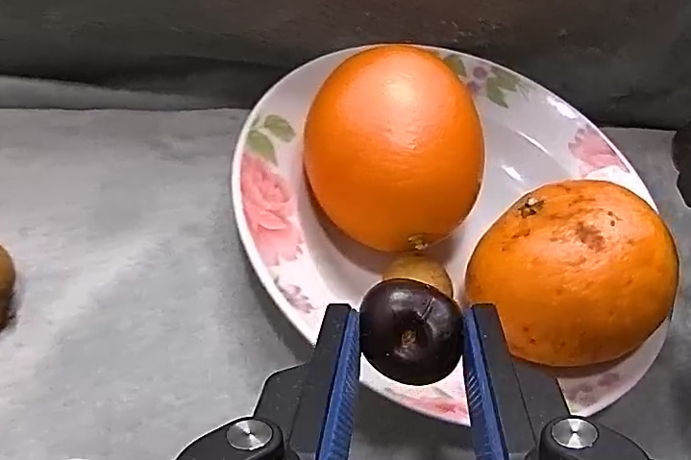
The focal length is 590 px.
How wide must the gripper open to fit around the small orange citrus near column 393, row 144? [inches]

2.5 inches.

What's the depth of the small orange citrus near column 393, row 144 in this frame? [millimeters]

190 millimeters.

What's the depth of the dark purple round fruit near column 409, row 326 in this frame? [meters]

0.119 meters.

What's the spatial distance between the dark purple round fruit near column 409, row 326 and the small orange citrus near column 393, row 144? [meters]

0.083 meters.

